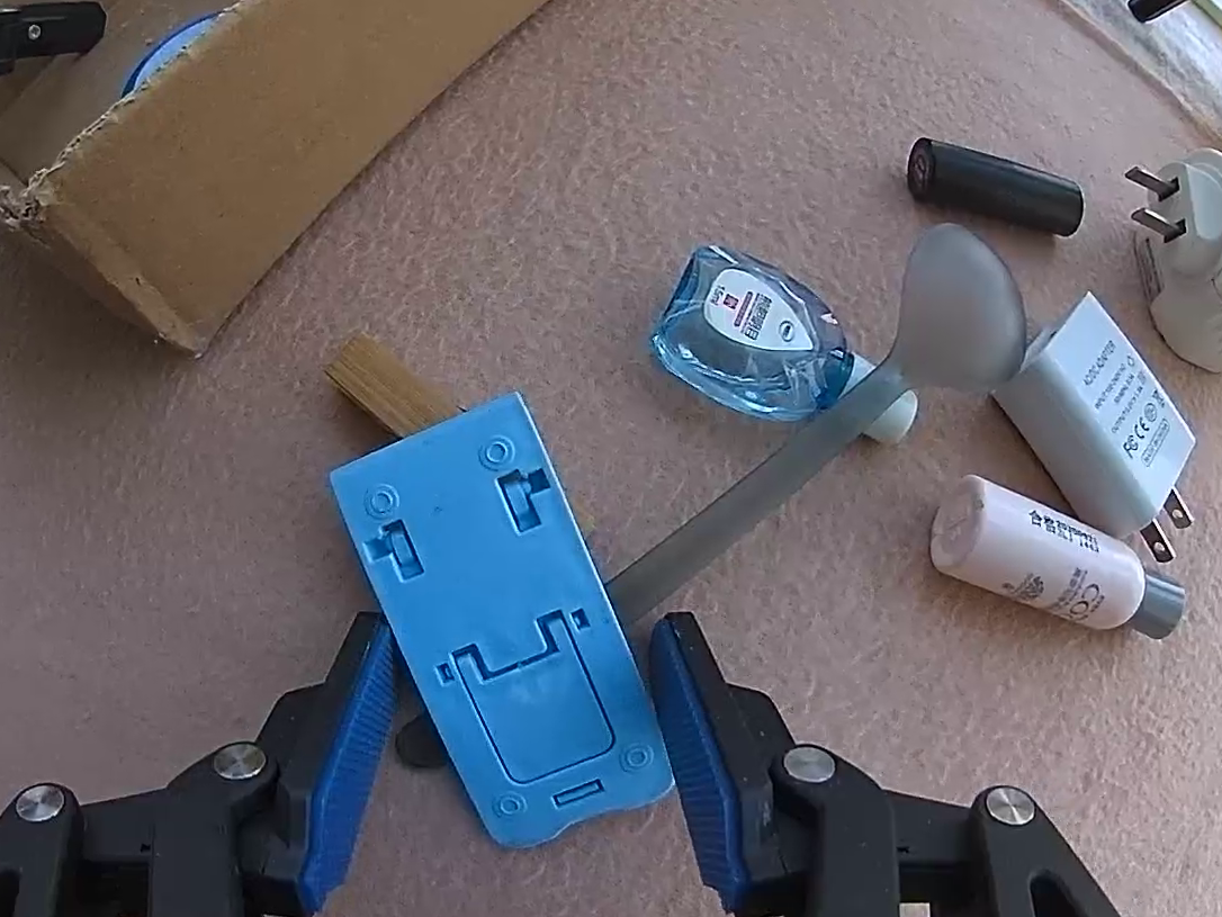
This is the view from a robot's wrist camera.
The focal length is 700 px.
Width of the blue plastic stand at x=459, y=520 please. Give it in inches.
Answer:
Probably around 1.4 in.
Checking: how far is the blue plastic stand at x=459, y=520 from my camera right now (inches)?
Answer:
4.6 in, roughly.
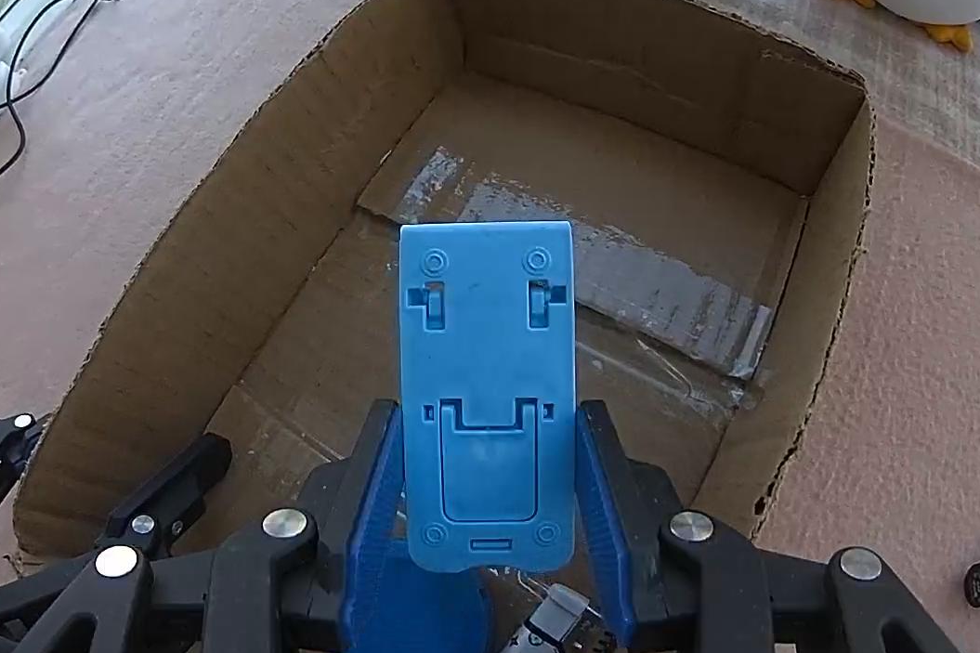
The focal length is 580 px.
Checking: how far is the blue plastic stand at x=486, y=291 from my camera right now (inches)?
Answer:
4.6 in, roughly.
